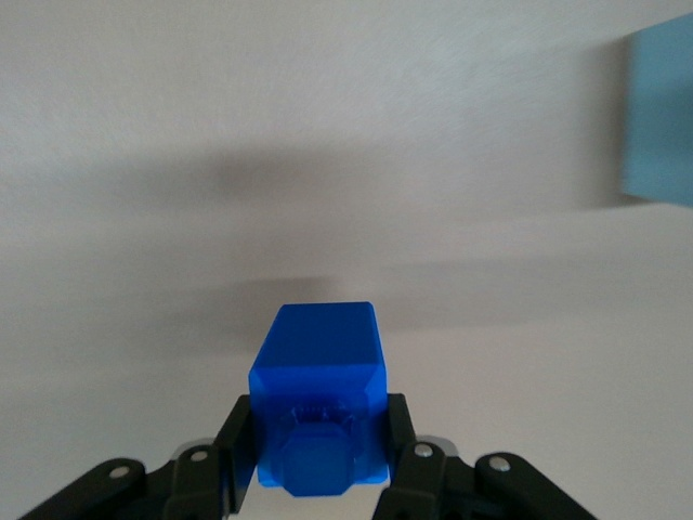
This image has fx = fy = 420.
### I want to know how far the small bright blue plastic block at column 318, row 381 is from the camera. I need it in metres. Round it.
about 0.14 m

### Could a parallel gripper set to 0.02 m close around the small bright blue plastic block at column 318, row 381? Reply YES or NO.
NO

